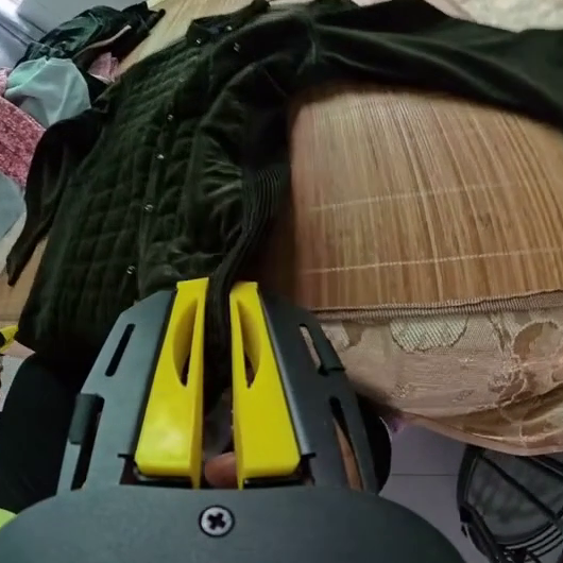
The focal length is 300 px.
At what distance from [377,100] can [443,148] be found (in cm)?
11.3

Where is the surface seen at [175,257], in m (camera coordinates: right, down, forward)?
(-0.125, -0.030, 0.336)

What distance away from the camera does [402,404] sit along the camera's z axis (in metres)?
0.276

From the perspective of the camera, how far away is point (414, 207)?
27.6cm

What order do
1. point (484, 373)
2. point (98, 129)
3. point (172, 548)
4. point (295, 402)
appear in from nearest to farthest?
point (172, 548)
point (295, 402)
point (484, 373)
point (98, 129)

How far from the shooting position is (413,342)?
24.2 cm

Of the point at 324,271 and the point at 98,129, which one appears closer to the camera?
the point at 324,271

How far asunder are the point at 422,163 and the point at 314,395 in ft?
0.979

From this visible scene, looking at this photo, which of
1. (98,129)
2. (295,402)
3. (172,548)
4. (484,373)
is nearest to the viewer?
(172,548)

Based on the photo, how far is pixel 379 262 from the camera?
0.270 m

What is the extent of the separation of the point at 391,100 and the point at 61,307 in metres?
0.586

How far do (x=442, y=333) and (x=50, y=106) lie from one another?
100.3 cm

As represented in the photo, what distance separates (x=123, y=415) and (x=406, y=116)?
1.289 feet

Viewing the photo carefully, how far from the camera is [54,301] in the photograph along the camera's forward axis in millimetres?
417

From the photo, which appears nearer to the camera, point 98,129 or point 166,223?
point 166,223

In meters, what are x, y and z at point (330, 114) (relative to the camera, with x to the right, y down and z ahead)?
(0.071, -0.215, 0.353)

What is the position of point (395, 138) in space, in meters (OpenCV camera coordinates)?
(0.135, -0.161, 0.310)

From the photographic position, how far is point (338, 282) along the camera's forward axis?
0.279 metres

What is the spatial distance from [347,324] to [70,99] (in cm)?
88.8

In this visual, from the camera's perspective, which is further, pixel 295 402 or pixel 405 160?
pixel 405 160

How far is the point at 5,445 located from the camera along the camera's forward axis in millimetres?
312

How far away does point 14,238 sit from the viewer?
2.018 feet

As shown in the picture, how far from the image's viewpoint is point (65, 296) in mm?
409
